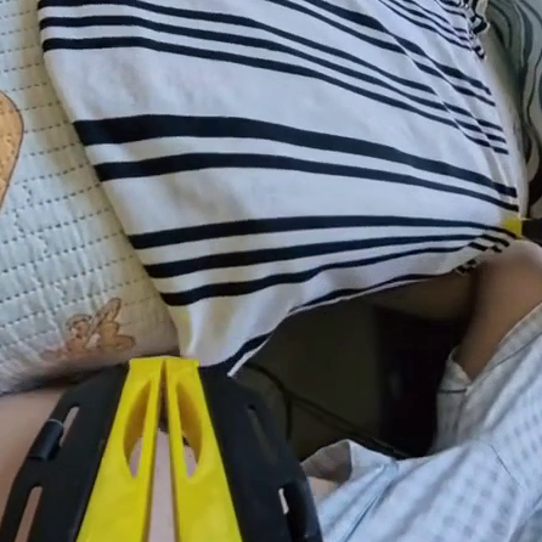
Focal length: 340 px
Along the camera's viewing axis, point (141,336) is 0.209 m out.
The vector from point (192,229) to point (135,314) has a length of 0.064 m.
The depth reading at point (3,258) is 0.144 m.
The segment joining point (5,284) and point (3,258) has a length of 0.015 m.
